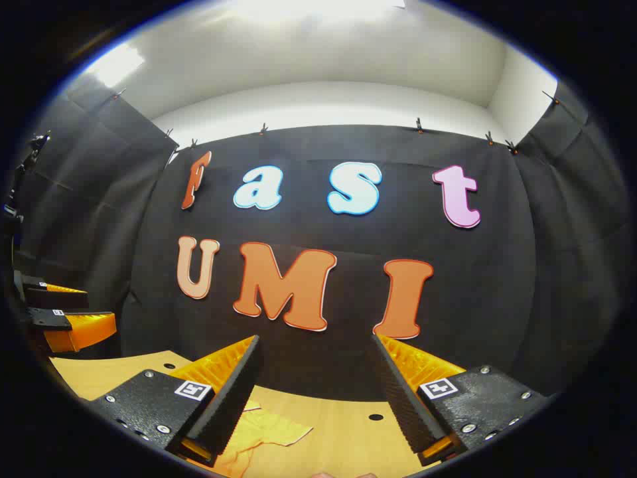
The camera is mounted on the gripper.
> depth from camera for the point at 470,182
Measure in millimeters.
681 millimeters
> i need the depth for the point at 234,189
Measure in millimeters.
874 millimeters
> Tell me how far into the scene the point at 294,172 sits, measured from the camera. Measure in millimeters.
843 millimeters
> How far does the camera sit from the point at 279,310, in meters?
0.694 meters
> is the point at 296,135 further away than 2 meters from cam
Nope
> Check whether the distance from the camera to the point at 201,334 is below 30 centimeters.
Nope
